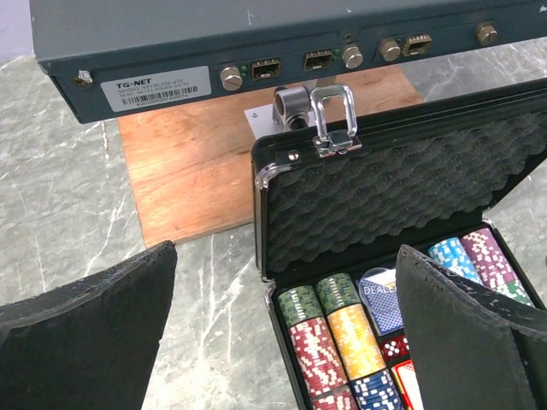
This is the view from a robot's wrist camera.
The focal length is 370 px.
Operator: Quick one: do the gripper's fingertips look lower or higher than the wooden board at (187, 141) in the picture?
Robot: lower
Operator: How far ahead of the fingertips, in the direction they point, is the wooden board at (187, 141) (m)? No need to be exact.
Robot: 0.30
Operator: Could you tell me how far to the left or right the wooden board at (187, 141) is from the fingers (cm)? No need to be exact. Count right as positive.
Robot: -15
